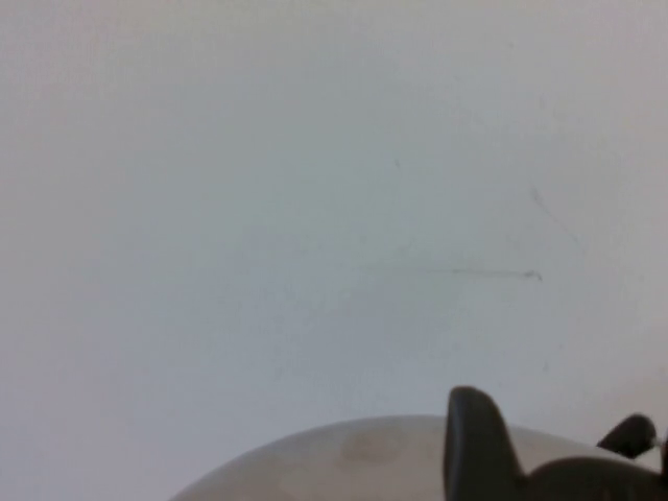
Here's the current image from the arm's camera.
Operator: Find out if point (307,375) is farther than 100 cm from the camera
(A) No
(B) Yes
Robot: A
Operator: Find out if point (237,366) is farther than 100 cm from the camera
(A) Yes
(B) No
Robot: B
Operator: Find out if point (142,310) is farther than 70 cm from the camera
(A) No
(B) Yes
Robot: A
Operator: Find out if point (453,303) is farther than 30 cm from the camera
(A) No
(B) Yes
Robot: B
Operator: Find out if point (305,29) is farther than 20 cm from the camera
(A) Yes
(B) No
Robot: A
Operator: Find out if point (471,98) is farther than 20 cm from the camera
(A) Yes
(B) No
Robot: A
